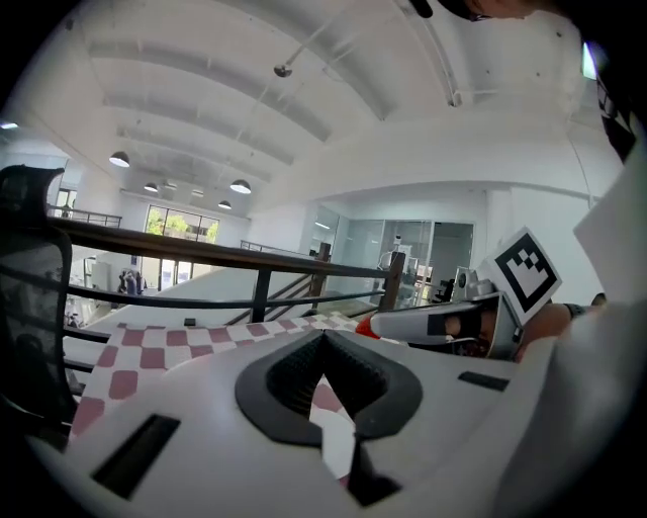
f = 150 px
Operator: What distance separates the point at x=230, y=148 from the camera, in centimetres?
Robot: 360.9 cm
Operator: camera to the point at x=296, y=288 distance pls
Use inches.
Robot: 101.3 in
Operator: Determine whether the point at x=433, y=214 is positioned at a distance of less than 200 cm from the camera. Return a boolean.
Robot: False
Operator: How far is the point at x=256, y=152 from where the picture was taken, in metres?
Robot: 3.803 m
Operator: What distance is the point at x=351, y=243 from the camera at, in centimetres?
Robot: 486.5 cm
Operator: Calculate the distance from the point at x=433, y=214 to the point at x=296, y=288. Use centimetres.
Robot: 344.1 cm
